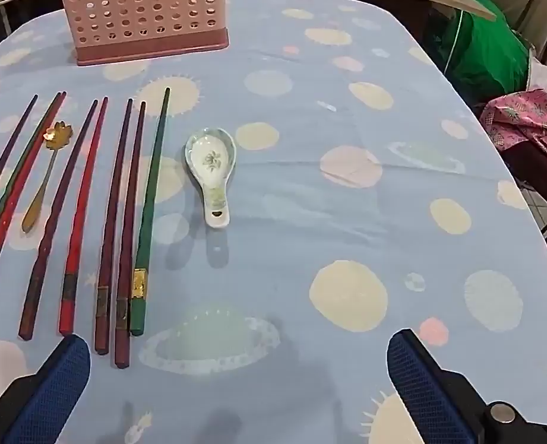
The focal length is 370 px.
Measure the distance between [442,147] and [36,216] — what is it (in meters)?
0.343

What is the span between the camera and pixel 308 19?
0.473 metres

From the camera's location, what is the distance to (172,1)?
0.334m

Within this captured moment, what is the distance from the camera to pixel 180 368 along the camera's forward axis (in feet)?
0.583

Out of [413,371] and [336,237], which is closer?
[413,371]

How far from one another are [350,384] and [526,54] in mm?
1203

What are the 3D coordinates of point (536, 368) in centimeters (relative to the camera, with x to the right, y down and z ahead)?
(17.8, 9.4, 18.4)

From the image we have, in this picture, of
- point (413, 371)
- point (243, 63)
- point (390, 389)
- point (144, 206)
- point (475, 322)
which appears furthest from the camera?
point (243, 63)

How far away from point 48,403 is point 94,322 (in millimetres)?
125

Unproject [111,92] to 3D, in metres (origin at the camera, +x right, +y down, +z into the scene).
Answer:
(-0.160, -0.132, 0.329)

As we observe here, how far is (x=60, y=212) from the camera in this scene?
0.233 m

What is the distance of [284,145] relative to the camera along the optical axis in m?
0.287

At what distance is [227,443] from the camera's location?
6.14 inches

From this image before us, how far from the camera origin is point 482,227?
253 mm

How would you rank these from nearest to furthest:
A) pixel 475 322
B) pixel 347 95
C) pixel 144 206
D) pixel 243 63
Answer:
pixel 475 322 < pixel 144 206 < pixel 347 95 < pixel 243 63

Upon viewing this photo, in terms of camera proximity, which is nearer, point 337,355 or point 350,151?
point 337,355

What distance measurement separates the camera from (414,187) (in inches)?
10.67

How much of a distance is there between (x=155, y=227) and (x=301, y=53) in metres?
0.277

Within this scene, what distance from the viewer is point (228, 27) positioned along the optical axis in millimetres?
434

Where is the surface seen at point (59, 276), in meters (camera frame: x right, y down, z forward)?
(-0.135, 0.034, 0.203)

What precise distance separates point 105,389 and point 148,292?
2.47 inches

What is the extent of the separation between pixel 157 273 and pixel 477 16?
1.017 meters

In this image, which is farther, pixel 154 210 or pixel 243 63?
pixel 243 63
